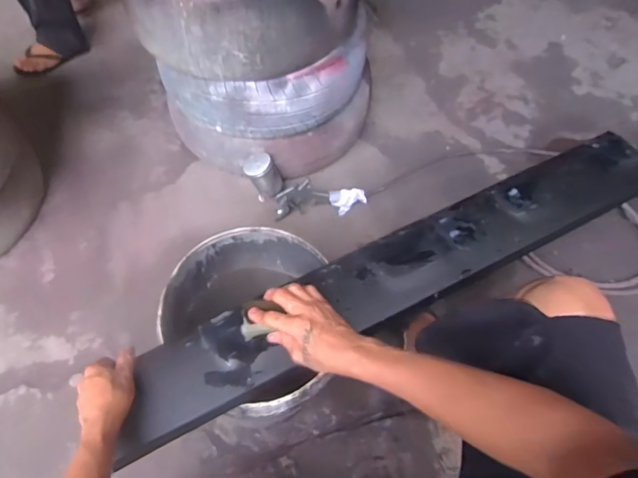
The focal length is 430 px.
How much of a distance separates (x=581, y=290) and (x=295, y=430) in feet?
2.04

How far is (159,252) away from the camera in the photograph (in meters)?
1.13

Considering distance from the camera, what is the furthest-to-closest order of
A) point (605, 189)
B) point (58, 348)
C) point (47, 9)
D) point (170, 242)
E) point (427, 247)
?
point (47, 9), point (170, 242), point (58, 348), point (605, 189), point (427, 247)

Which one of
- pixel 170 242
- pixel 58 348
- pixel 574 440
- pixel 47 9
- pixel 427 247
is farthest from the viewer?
pixel 47 9

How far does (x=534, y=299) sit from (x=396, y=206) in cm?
62.4

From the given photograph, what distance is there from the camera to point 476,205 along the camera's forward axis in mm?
781

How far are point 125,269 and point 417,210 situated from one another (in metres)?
0.78

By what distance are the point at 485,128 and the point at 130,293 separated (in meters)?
1.19

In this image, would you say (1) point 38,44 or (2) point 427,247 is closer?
(2) point 427,247

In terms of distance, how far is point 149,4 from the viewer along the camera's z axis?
2.677 feet

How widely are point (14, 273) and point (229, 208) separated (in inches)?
22.98

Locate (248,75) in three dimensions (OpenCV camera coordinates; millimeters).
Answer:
(-149, -341, 878)

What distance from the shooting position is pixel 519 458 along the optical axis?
1.456 ft

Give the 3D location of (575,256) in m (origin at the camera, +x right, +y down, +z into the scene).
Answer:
(0.643, 0.045, 1.171)

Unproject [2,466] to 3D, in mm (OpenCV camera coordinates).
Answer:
(-654, 471, 808)

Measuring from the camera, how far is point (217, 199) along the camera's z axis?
1.22 m

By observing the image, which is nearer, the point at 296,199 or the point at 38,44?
the point at 296,199

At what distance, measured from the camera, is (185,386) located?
0.58m

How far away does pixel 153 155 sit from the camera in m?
1.22

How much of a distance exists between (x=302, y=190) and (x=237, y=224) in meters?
0.23

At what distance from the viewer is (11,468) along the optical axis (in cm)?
80.9

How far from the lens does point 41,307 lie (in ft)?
3.20
